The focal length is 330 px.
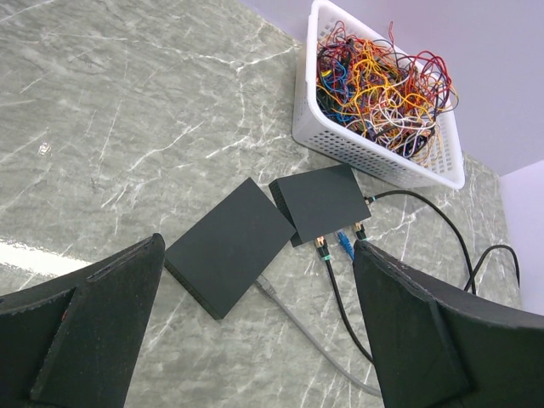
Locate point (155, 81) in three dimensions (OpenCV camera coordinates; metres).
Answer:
(-0.159, -0.172, 0.456)

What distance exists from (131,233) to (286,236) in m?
0.194

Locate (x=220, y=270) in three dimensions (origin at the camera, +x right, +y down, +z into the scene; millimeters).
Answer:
(-58, 75, 387)

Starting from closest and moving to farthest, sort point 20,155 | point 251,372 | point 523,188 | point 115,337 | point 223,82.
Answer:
1. point 115,337
2. point 20,155
3. point 251,372
4. point 223,82
5. point 523,188

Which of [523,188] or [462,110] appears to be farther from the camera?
[523,188]

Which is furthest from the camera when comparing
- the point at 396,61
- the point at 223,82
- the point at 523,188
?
the point at 523,188

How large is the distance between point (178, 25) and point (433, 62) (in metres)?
0.439

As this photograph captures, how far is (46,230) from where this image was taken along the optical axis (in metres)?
0.333

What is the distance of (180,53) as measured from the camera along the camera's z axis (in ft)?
1.622

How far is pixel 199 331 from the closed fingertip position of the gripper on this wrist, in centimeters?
27.0

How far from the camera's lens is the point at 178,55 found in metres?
0.490

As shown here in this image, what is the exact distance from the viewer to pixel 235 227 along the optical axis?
415 mm

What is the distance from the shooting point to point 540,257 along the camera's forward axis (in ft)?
2.578

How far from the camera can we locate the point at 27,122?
0.357 metres

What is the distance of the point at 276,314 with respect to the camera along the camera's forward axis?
1.424 feet

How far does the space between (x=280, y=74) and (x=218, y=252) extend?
362 millimetres

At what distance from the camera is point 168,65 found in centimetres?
47.6

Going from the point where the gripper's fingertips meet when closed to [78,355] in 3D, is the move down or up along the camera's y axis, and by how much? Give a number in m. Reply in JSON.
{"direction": "down", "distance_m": 0.021}

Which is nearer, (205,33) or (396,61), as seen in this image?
(205,33)

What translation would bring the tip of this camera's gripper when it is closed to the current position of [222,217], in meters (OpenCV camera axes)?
(-0.054, -0.004, 0.260)

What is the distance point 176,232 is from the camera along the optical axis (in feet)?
1.317

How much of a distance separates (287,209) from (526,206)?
0.749 metres

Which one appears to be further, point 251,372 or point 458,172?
point 458,172

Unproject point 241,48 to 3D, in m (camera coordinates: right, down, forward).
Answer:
(-0.049, -0.268, 0.564)

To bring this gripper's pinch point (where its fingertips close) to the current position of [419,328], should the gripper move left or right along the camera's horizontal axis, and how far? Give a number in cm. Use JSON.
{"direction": "right", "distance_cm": 4.4}

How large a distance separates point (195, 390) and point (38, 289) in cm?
32.1
